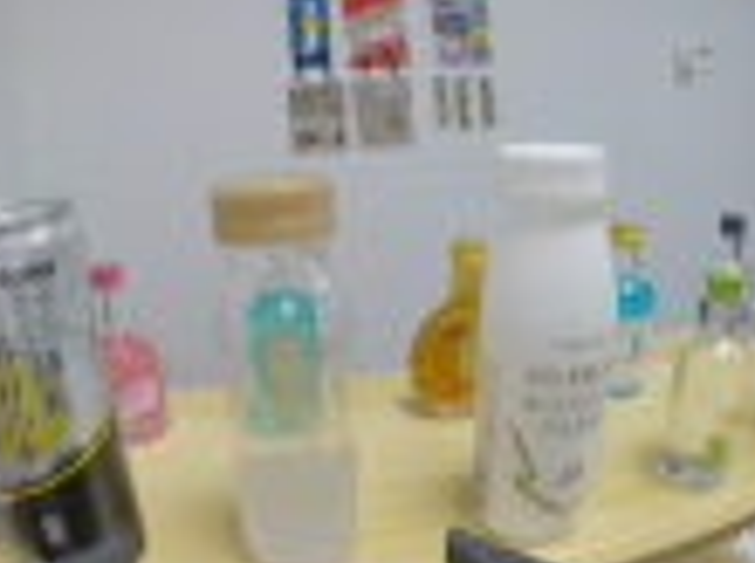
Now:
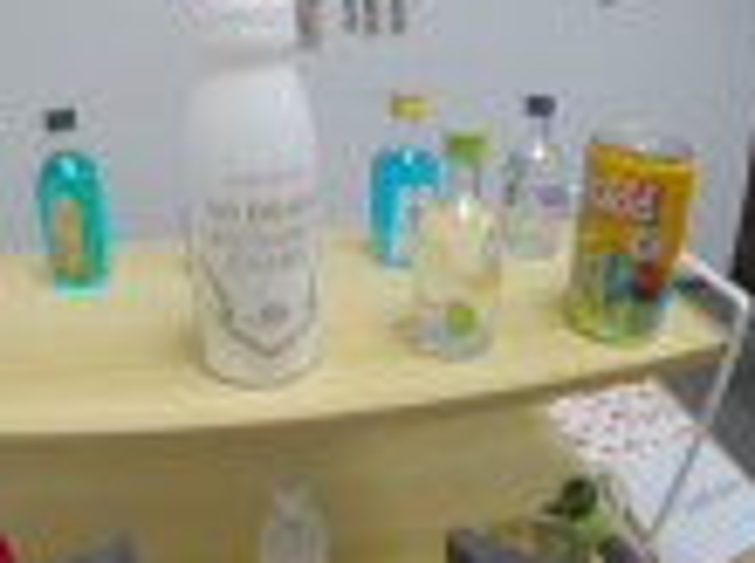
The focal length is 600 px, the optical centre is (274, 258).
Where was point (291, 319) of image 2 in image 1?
[585, 475]
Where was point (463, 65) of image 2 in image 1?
hidden
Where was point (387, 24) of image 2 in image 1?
[478, 117]
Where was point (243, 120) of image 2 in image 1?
[569, 280]
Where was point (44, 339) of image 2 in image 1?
hidden
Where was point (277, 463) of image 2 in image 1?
out of view
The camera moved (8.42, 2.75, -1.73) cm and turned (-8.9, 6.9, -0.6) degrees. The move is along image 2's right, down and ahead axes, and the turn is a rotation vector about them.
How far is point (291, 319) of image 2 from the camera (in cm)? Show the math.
In image 1: (585, 475)
Lens distortion: too large to triangulate
Estimated depth ≈ 23.4 cm
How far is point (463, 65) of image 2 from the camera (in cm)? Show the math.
In image 1: hidden, so can't triangulate
Estimated depth ≈ 201.0 cm
